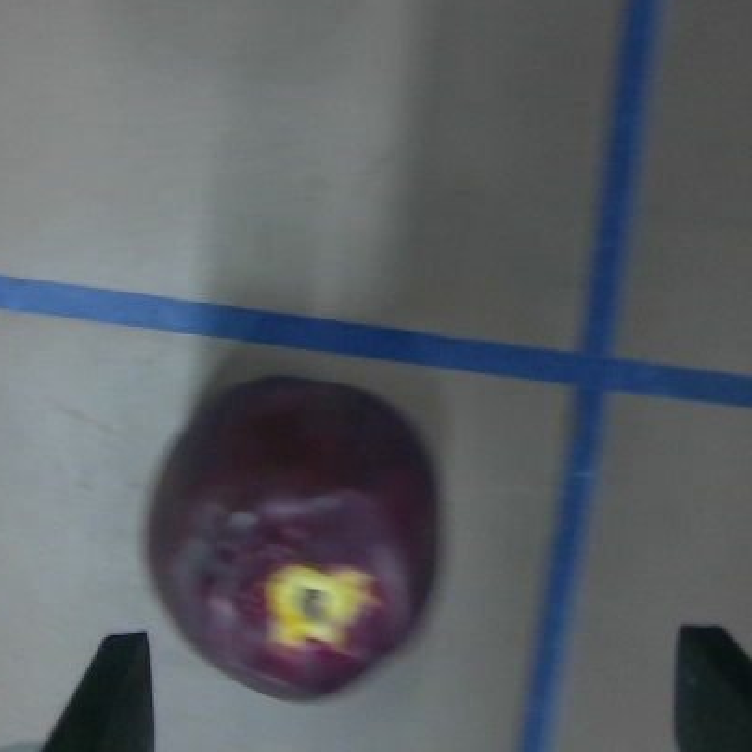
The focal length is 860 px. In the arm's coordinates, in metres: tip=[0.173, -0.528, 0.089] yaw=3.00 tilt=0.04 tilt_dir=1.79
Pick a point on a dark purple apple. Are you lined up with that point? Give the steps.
Dark purple apple: pixel (296, 513)
Where the gripper would land: (395, 575)
Offset right in the picture ≈ -0.021 m
Offset up in the picture ≈ 0.014 m
Picture right, in the arm's axes = (cos(yaw), sin(yaw)) = (cos(3.00), sin(3.00)) = (-0.990, 0.141)
Picture up, in the arm's axes = (-sin(yaw), cos(yaw)) = (-0.141, -0.990)
Move = offset right × picture right + offset up × picture up = -0.021 × (-0.990, 0.141) + 0.014 × (-0.141, -0.990) = (0.019, -0.017) m
Goal = tip + move = (0.173, -0.528) + (0.019, -0.017) = (0.192, -0.545) m
Distance to move = √(0.019² + (-0.017)²) = 0.025 m
Lined up (within 0.02 m)? 0.025 ≥ 0.02, so no
